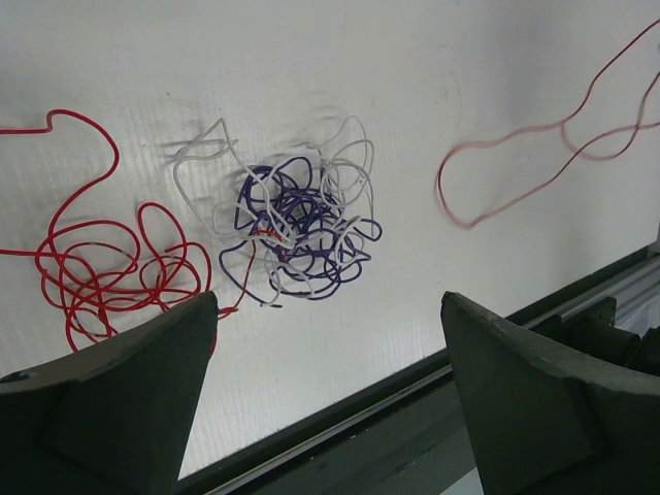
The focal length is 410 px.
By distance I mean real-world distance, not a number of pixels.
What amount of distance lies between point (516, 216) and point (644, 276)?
0.40m

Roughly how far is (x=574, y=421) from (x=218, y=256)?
0.700ft

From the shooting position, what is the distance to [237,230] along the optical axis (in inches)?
9.87

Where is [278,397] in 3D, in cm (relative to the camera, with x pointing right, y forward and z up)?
(-3.9, 29.4, -10.4)

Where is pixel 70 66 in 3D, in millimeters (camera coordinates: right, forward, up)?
(-124, 190, 89)

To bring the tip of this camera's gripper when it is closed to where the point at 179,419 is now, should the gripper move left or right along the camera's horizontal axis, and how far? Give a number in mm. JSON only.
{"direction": "left", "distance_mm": 41}

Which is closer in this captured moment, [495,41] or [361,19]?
[361,19]

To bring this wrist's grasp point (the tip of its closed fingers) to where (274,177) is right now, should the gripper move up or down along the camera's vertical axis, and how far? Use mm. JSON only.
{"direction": "up", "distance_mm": 65}

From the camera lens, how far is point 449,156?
1.130 ft

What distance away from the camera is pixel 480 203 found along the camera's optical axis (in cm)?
37.9

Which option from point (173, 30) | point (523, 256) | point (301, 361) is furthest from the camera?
point (523, 256)

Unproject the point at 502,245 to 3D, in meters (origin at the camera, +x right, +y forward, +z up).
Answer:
(0.174, 0.413, 0.008)

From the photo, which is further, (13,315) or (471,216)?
(471,216)

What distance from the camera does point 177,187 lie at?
22.7cm

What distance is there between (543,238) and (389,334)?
0.776 ft

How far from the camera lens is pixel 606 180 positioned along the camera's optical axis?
512 mm

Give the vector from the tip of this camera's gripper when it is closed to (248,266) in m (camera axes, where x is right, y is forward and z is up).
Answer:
(-0.053, 0.111, 0.009)

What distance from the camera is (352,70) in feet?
0.90

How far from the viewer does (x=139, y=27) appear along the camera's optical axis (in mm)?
202

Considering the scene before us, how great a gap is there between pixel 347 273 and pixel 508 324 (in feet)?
0.66

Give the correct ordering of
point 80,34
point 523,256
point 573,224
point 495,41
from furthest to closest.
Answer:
1. point 573,224
2. point 523,256
3. point 495,41
4. point 80,34

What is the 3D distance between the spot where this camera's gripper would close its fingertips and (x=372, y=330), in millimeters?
192

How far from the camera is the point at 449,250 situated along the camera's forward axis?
14.47 inches

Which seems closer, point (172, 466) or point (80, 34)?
point (172, 466)

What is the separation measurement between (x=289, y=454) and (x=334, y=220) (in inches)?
7.21

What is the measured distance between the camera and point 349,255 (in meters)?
0.30

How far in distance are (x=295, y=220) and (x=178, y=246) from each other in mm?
77
